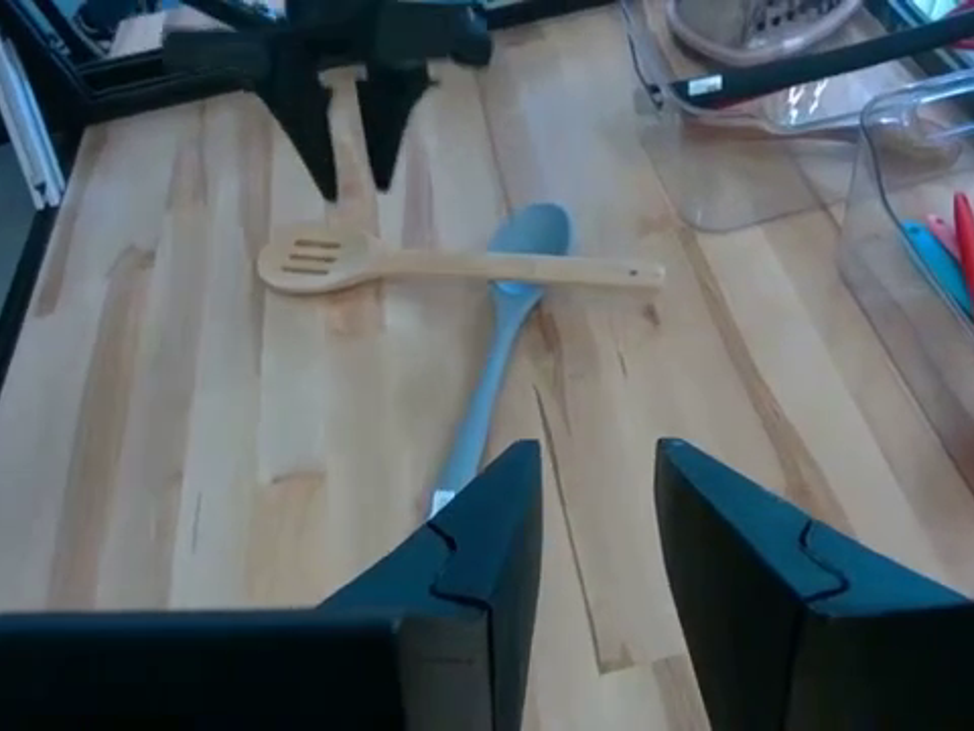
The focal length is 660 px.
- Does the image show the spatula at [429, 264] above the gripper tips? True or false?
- True
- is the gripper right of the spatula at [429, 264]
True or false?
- True
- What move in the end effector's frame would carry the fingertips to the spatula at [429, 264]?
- 9.1 cm left / 4.1 cm down / 34.4 cm forward
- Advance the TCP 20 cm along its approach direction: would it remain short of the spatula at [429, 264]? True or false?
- True
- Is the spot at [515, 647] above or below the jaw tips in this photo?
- Below
